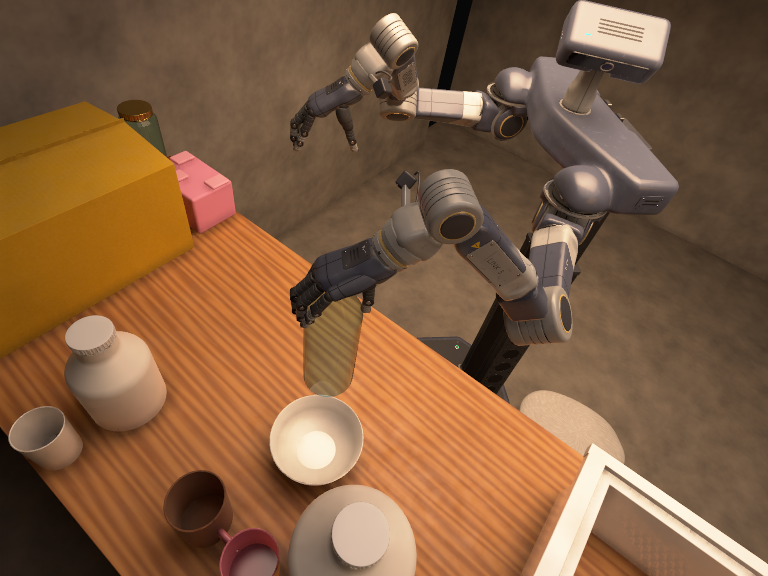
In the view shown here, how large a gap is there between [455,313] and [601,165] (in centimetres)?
166.5

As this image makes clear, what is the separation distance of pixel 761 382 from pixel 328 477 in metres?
2.671

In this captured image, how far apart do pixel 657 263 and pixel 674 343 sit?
678 millimetres

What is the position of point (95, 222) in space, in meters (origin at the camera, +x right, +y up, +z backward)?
(-0.652, 0.148, -1.023)

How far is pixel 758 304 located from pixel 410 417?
9.730 ft

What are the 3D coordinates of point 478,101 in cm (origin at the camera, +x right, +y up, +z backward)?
(23.7, 46.8, -113.6)

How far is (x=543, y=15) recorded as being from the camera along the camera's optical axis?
3004 millimetres

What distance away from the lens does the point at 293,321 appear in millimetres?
1197

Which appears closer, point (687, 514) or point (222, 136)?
point (687, 514)

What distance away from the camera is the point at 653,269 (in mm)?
2974

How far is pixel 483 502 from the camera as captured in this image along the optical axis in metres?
0.962

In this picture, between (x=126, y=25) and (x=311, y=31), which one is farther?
(x=311, y=31)

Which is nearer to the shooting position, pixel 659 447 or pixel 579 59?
pixel 579 59

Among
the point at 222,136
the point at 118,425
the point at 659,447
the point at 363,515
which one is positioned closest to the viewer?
the point at 363,515

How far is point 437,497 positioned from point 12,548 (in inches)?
61.36

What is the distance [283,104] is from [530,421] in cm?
177.0

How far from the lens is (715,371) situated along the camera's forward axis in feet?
8.136

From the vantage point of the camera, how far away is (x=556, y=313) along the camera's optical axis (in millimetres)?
681

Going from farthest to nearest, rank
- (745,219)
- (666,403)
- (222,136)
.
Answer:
1. (745,219)
2. (666,403)
3. (222,136)

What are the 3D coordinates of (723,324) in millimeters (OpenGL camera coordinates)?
(2044, -220, -2728)

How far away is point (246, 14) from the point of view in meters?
1.713

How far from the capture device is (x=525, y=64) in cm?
324.3

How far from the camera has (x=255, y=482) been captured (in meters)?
0.925
